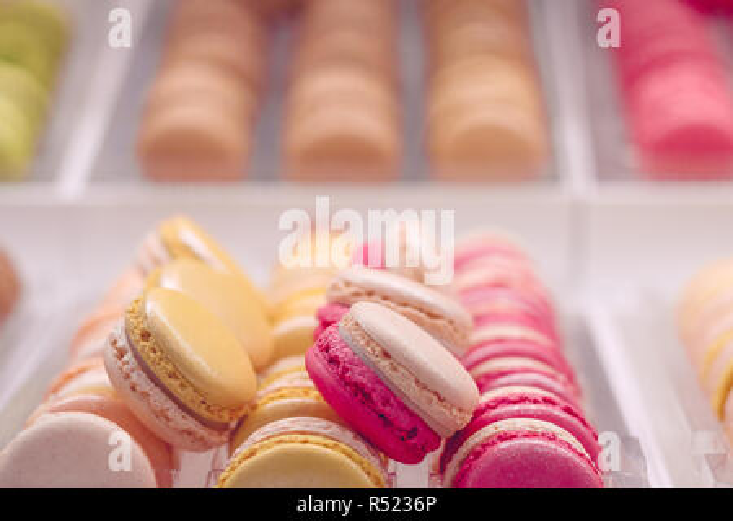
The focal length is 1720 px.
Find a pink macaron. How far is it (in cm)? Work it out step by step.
Location: (391, 381)
Opposite edges: (324, 331), (456, 430)
Size in pixels = sqrt((456 - 324)^2 + (430 - 331)^2) = 165 px
Real size: about 4.7 cm
Depth = focal length * real size / size in pixels = 1720 * 4.7 / 165 = 49.0 cm
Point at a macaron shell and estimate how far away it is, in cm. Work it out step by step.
Location: (298, 469)
Opposite edges: (233, 472), (360, 469)
Size in pixels = sqrt((360 - 233)^2 + (472 - 469)^2) = 127 px
Real size: about 3.5 cm
Depth = focal length * real size / size in pixels = 1720 * 3.5 / 127 = 47.4 cm
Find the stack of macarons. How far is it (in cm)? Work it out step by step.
Location: (515, 381)
Opposite edges: (492, 235), (535, 485)
Size in pixels = sqrt((535 - 492)^2 + (485 - 235)^2) = 254 px
Real size: about 7.8 cm
Depth = focal length * real size / size in pixels = 1720 * 7.8 / 254 = 52.8 cm
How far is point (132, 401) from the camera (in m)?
0.494
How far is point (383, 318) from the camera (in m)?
0.491
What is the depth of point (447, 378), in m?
0.484
